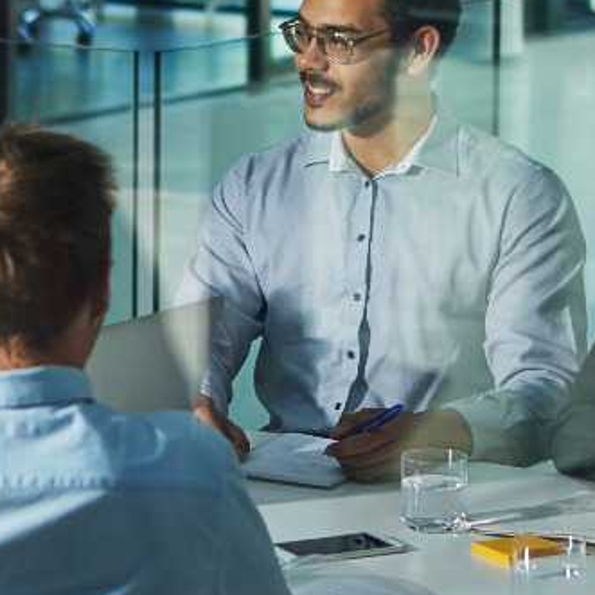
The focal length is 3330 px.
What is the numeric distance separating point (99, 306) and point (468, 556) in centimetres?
88

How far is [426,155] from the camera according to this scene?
569 cm

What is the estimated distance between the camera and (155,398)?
3.99m

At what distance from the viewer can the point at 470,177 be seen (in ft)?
18.3

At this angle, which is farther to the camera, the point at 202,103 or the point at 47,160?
the point at 202,103

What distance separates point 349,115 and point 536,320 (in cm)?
59

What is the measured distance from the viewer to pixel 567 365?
17.1ft

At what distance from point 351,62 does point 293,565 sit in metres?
2.15

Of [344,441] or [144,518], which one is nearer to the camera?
[144,518]

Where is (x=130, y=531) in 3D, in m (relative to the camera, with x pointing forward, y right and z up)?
(2.76, -0.14, -0.19)

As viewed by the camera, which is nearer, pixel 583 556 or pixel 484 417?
pixel 583 556

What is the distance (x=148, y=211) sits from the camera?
7566 millimetres

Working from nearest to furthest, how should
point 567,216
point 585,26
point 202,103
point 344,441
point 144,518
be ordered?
1. point 144,518
2. point 344,441
3. point 567,216
4. point 202,103
5. point 585,26

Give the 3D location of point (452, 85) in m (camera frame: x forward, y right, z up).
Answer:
(7.69, 0.36, 0.49)

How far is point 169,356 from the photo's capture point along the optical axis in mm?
4030

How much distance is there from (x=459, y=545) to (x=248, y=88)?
429 centimetres

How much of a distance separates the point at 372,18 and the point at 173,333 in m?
1.79

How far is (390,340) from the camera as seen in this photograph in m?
5.54

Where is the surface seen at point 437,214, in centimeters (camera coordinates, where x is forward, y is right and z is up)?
(559, 23, 14)

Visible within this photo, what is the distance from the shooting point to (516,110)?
867 cm

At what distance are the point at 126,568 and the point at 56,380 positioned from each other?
7.6 inches

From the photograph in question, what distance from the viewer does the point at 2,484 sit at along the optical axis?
2.72 meters

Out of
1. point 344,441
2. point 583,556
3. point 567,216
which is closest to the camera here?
point 583,556
